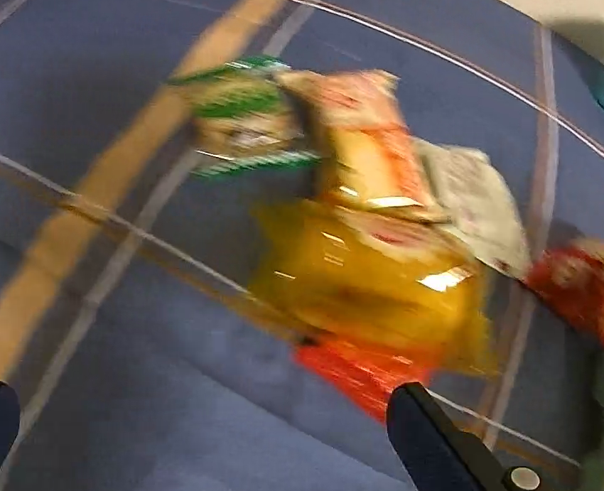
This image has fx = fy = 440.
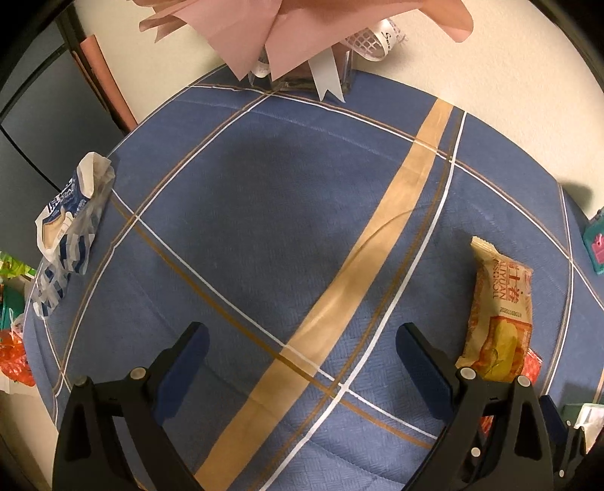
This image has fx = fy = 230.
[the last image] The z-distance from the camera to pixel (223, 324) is 14 cm.
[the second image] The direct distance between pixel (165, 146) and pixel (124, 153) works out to 9 cm.
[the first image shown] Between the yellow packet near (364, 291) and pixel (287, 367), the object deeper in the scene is pixel (287, 367).
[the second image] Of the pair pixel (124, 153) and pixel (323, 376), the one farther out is pixel (124, 153).
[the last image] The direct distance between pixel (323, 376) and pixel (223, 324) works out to 7 cm.
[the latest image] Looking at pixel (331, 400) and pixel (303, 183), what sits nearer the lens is pixel (331, 400).
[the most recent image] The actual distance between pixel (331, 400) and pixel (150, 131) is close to 39 cm.
